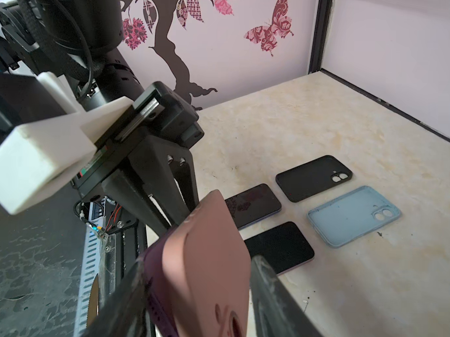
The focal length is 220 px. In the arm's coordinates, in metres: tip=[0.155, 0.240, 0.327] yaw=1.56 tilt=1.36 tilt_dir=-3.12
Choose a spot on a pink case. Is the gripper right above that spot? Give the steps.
Pink case: pixel (206, 260)
Spot straight below the gripper: (196, 271)
Gap right in the picture ≈ 0.004 m
Gap up in the picture ≈ 0.010 m
Picture right, in the arm's axes = (cos(yaw), sin(yaw)) = (cos(1.56), sin(1.56)) = (0.011, 1.000)
Picture up, in the arm's axes = (-sin(yaw), cos(yaw)) = (-1.000, 0.011)
Move = gap right * picture right + gap up * picture up = 0.004 * (0.011, 1.000) + 0.010 * (-1.000, 0.011) = (-0.010, 0.004) m
New position = tip + move = (0.155, 0.240) + (-0.010, 0.004) = (0.145, 0.244) m
Length of the move = sqrt((-0.010)^2 + 0.004^2) = 0.011 m
Lined up (within 0.02 m)? 0.011 < 0.02, so yes
